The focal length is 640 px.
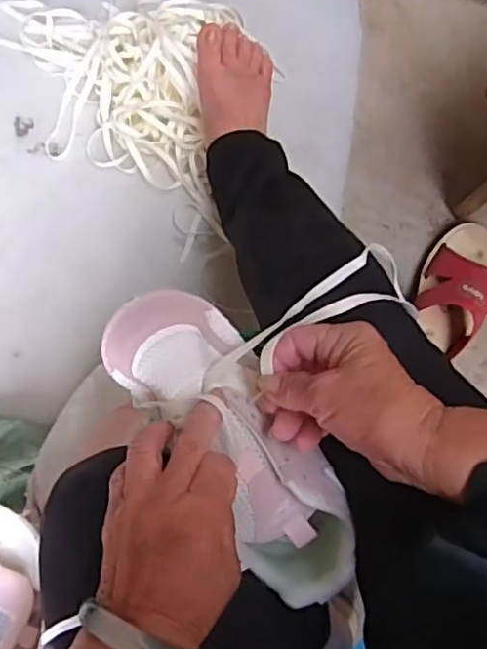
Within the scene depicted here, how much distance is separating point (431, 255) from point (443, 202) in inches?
2.74

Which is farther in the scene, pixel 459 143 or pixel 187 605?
pixel 459 143

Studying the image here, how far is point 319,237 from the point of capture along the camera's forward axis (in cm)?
54.8

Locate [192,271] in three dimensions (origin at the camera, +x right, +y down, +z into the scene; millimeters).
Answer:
(-62, -64, 779)

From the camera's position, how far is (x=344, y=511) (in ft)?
1.393

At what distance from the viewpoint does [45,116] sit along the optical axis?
79.4cm

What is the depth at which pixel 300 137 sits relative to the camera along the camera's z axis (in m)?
0.790

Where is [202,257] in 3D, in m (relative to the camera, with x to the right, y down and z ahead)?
(-0.050, -0.082, 0.778)

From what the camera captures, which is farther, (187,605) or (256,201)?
(256,201)

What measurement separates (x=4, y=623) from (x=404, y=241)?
0.584 metres

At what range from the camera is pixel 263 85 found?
0.713 meters

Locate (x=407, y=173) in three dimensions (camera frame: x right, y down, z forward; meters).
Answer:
(0.202, -0.186, 0.789)

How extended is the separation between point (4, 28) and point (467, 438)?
77.6cm

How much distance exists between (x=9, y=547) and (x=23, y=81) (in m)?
0.576

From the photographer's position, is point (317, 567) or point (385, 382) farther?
point (317, 567)

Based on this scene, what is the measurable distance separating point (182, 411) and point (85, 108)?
52.1 cm

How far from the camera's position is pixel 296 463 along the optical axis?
0.405 m

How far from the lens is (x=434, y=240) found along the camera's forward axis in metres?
0.773

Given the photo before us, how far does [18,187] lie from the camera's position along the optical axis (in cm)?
79.1

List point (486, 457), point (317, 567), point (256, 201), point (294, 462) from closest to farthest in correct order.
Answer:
point (486, 457) → point (294, 462) → point (317, 567) → point (256, 201)

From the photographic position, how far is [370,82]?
78.0cm

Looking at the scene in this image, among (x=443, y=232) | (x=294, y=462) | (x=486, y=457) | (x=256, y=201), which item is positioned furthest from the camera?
(x=443, y=232)

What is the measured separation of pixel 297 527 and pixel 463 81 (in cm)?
60.2
